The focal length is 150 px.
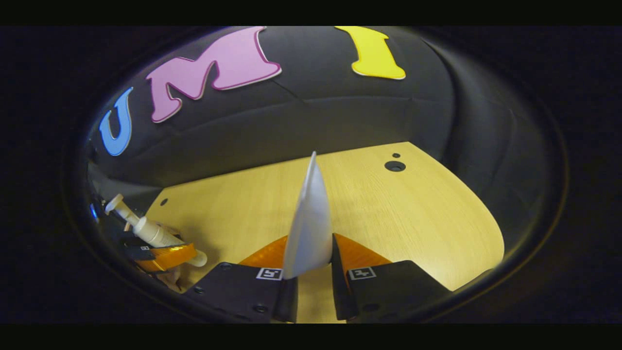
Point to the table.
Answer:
[388,214]

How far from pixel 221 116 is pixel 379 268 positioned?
0.443 meters

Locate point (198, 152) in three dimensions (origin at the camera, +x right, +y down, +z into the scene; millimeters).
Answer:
(-375, -128, 362)

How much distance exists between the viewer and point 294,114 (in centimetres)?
33.5

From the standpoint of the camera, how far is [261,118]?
0.323 meters

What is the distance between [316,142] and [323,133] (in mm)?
41

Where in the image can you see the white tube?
[311, 218]

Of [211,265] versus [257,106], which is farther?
[257,106]

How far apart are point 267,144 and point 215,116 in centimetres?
19.6

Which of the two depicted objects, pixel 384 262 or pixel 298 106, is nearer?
pixel 384 262

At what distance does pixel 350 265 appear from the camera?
0.084m

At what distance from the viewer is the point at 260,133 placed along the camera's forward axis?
366mm

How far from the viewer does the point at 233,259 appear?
0.743ft

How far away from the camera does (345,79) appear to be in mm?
258

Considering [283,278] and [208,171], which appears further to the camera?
[208,171]

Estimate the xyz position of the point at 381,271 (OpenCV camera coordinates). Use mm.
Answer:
(42, 58, 66)

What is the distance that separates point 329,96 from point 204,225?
512mm

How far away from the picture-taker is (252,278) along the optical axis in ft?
0.199

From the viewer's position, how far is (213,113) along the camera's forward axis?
0.266 meters
